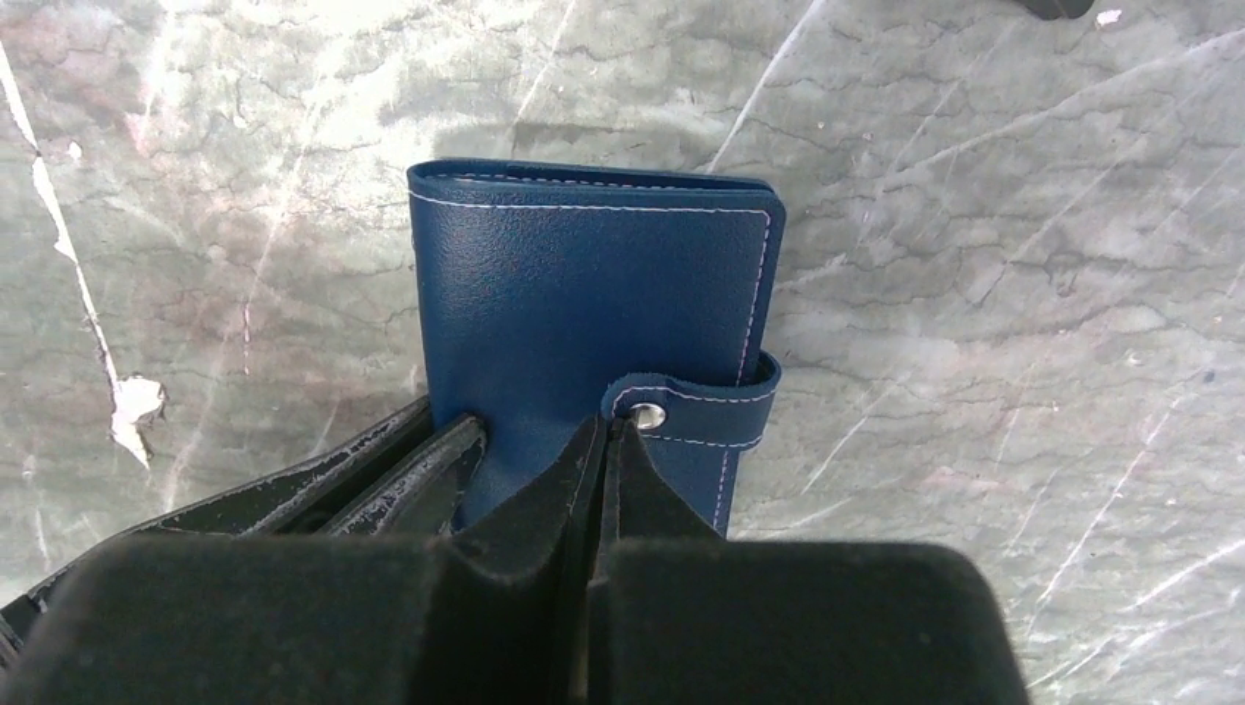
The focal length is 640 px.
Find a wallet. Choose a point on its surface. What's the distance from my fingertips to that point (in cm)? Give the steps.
Where the fingertips would meet: pixel (609, 429), depth ~ 14.9 cm
Wallet: pixel (593, 270), depth ~ 13.4 cm
Forward = object depth - fingertip depth = 13.4 - 14.9 = -1.5 cm
Right of the fingertips ~ -0.3 cm
Down from the fingertips ~ -3.5 cm
Total distance = sqrt(forward**2 + right**2 + down**2) = sqrt((-1.5)**2 + (-0.3)**2 + (-3.5)**2) = 3.8 cm
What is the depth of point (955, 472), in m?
0.186
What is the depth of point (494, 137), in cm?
13.3
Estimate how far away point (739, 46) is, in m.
0.124
